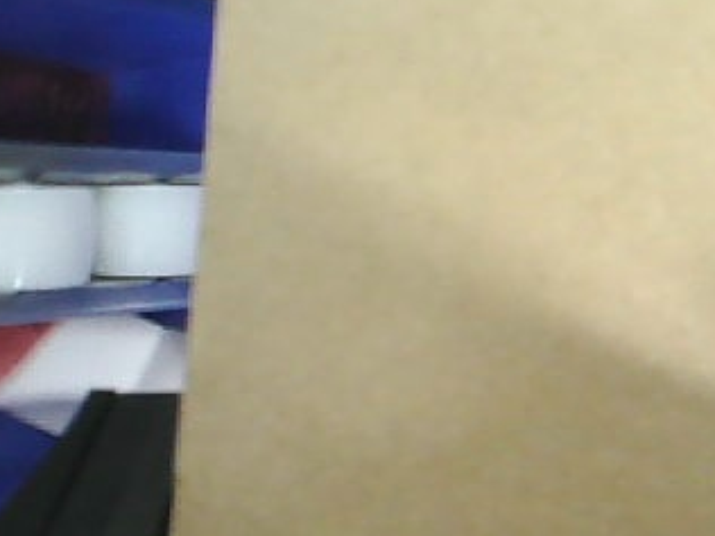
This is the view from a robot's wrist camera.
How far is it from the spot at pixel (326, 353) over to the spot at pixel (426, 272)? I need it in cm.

1.1 cm

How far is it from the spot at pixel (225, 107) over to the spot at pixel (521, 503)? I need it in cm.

4.1 cm

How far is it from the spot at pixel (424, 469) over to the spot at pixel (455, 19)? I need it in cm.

3.8 cm

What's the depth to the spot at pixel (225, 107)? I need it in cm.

9.8 cm

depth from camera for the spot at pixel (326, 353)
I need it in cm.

9.4 cm

